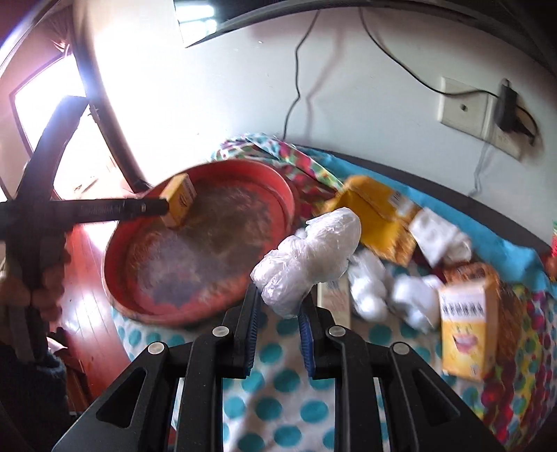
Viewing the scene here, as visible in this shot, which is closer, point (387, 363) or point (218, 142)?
point (387, 363)

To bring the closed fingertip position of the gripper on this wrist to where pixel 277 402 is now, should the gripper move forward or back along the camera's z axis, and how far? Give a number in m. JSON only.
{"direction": "forward", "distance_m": 0.020}

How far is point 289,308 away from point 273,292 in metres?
0.012

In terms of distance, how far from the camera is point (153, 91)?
66.1 centimetres

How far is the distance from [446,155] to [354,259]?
0.959 ft

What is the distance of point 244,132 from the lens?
21.98 inches

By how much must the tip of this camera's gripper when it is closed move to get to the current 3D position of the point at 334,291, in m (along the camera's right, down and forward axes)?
(0.052, 0.014, 0.061)

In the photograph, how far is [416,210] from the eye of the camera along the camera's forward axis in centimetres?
24.1

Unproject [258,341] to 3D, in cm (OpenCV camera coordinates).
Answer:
(-1.9, 10.5, 19.6)

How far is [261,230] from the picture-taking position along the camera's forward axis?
29.8 cm

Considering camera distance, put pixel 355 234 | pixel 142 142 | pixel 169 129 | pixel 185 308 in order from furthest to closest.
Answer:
1. pixel 142 142
2. pixel 169 129
3. pixel 185 308
4. pixel 355 234

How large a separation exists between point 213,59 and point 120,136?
1.572 m

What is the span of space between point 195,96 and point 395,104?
59.7 centimetres

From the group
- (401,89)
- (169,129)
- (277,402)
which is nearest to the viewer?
(277,402)

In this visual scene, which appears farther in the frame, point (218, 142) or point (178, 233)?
point (218, 142)

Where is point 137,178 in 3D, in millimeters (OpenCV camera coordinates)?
(-1389, -577, 1745)

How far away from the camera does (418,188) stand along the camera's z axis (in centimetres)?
31.5

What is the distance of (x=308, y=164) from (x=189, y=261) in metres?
0.252

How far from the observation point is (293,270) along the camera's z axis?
0.337 feet

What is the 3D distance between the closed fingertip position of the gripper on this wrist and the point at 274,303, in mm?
30

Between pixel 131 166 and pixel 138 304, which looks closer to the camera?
pixel 138 304

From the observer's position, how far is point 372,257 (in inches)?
7.61

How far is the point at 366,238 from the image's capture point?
0.242m

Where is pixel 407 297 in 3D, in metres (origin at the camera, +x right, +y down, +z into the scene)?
(0.115, 0.054, 0.160)

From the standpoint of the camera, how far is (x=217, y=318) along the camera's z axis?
0.216 m

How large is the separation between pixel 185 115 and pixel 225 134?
0.228m

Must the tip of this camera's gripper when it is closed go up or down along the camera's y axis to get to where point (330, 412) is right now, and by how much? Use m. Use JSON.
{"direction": "down", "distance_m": 0.118}
